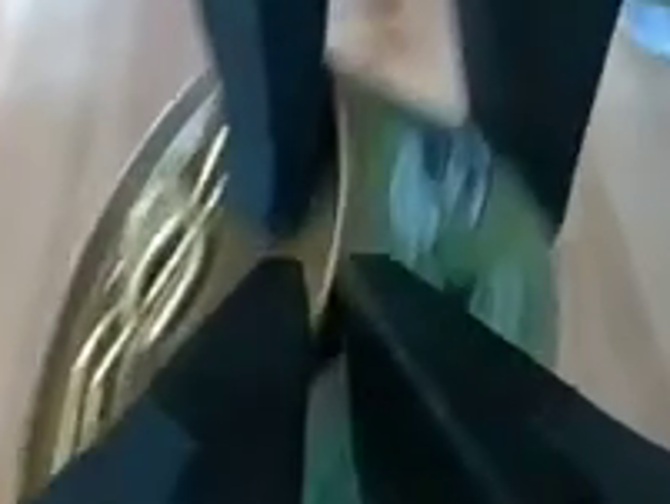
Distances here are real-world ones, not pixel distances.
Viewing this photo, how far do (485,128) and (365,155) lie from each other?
21 mm

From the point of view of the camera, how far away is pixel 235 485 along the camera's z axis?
0.063m

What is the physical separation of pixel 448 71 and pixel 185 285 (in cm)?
15.1

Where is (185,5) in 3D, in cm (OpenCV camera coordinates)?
(-4.9, -8.0, 34.2)

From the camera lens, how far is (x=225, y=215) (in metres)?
0.138

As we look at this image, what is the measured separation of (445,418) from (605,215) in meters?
0.162

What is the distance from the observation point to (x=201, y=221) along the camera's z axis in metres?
0.140

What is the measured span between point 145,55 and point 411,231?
0.759 feet

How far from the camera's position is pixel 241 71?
128 mm

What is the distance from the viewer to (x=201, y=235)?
0.456ft

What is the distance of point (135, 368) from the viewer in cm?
13.5

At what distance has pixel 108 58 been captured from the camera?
1.124 feet

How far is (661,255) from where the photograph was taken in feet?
0.714

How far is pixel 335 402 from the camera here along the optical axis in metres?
0.104

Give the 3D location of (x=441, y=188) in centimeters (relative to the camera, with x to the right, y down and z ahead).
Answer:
(1.2, -0.8, 12.6)

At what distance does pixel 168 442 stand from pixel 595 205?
0.578ft

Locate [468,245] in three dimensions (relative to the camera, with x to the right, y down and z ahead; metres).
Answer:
(0.015, -0.001, 0.125)
